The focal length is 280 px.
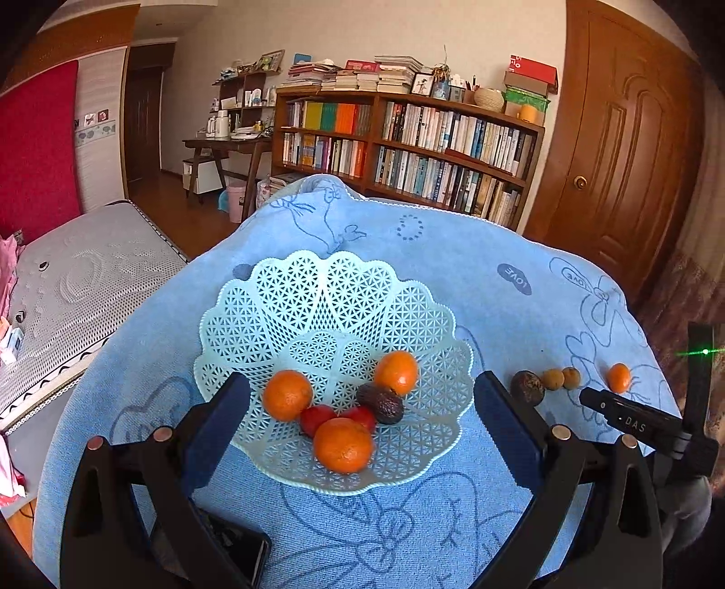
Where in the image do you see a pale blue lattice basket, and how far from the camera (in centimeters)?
(326, 308), 28.0 centimeters

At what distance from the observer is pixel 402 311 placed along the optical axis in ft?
0.902

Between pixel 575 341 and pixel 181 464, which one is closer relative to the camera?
pixel 181 464

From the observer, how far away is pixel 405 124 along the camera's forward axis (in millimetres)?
1205

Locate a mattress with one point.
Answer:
(86, 281)

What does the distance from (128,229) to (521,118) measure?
2017 millimetres

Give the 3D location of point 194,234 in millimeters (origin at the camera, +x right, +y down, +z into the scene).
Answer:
(-1338, -508, 1932)

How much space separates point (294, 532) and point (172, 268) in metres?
1.096

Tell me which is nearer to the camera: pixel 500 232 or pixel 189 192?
pixel 500 232

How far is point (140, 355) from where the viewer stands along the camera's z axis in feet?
0.513

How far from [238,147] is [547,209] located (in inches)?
74.92

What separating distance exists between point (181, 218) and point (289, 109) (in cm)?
143.4

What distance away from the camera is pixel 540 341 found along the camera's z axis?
12.20 inches

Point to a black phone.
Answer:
(231,548)

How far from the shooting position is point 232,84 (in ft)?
5.993

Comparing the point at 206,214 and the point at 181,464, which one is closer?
the point at 181,464

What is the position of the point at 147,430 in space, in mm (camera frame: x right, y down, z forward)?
(-133, 84, 123)

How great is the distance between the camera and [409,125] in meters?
1.198

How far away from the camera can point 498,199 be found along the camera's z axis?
3.595 feet

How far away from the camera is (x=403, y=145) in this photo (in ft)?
4.068

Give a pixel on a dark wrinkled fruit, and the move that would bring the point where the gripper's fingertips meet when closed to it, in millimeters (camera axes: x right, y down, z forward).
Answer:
(384, 404), offset (18, 43, 59)
